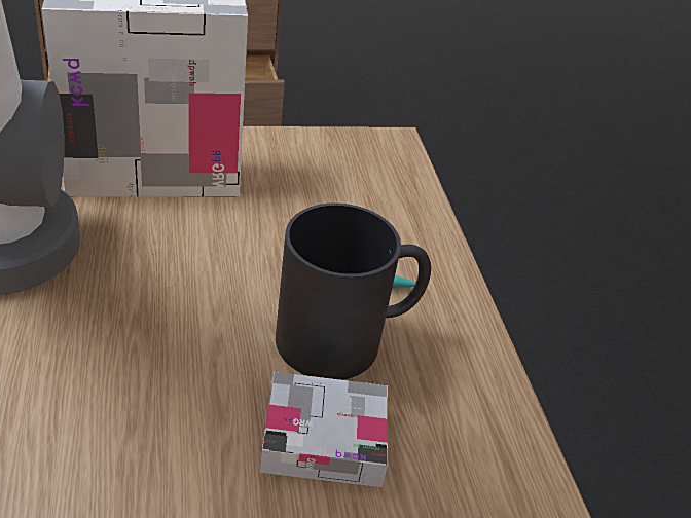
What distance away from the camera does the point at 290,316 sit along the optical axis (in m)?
0.609

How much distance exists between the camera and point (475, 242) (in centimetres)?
223.7

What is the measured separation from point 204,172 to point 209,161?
0.013 m

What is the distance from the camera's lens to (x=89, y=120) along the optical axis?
2.358 feet

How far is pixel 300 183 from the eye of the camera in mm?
835

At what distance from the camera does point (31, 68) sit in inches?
105.37

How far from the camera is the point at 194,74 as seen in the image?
70.7 centimetres

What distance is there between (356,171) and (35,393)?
1.377 ft

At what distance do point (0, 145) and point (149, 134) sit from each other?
17.2cm

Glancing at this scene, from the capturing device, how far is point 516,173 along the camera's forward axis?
253.5 cm

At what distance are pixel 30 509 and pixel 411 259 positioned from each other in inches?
15.82

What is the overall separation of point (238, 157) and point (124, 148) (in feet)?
0.354

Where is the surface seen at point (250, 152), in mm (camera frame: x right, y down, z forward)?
(-104, -117, 868)

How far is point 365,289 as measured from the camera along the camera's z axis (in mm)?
575

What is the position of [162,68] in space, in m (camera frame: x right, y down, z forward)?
(-0.162, -0.169, 0.698)

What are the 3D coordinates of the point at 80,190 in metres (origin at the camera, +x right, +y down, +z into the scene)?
(-0.259, -0.067, 0.766)

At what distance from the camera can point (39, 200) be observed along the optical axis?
24.60 inches

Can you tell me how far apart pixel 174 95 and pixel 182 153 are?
0.209ft
